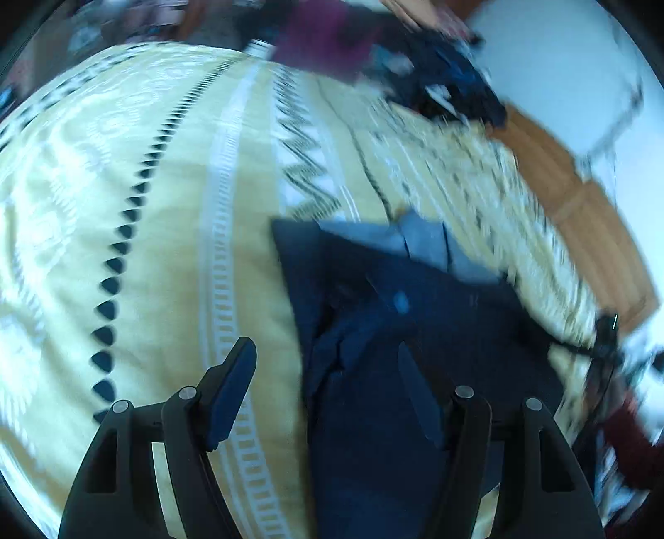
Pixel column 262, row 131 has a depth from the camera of 35.0 cm.
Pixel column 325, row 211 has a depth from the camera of 31.2 cm.
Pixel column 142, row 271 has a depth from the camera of 16.6 cm.
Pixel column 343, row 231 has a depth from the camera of 30.0 cm.
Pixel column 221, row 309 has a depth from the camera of 18.7 cm.
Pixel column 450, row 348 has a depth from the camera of 27.9 cm.
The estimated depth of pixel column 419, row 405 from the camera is 7.9 cm.
